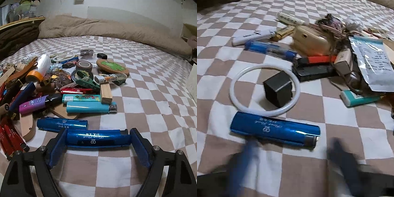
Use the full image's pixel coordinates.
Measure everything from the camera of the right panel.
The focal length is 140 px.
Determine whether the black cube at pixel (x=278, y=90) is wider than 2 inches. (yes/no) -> no
